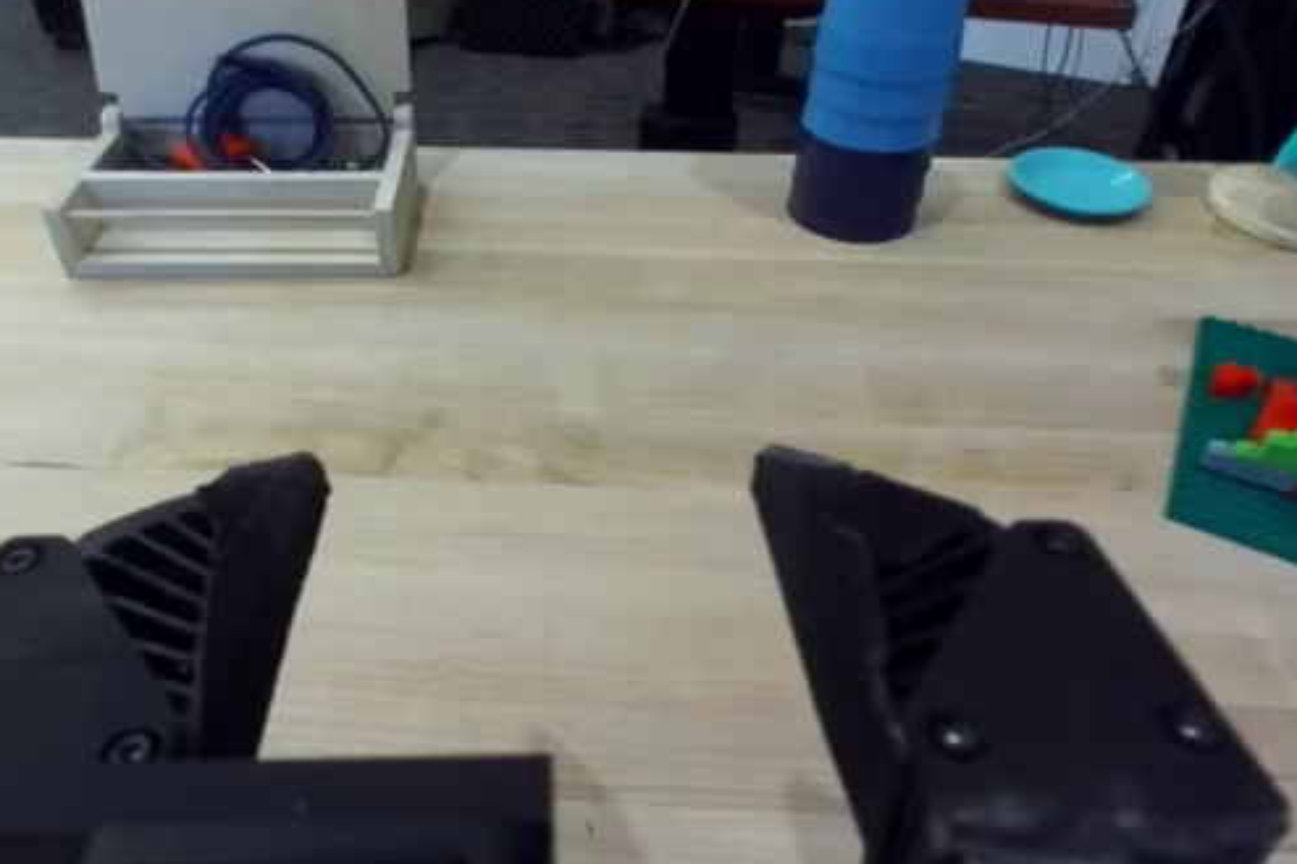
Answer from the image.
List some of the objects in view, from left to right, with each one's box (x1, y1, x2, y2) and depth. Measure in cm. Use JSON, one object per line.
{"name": "blue cable", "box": [184, 34, 391, 171], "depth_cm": 55.2}
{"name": "blue cup", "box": [803, 95, 943, 152], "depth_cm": 51.6}
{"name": "blue cup", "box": [809, 60, 953, 118], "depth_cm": 50.0}
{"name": "blue cup", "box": [814, 29, 964, 81], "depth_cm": 48.5}
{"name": "teal plate", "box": [1008, 147, 1150, 221], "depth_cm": 58.6}
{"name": "red toy brick", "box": [1210, 362, 1263, 399], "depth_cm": 43.2}

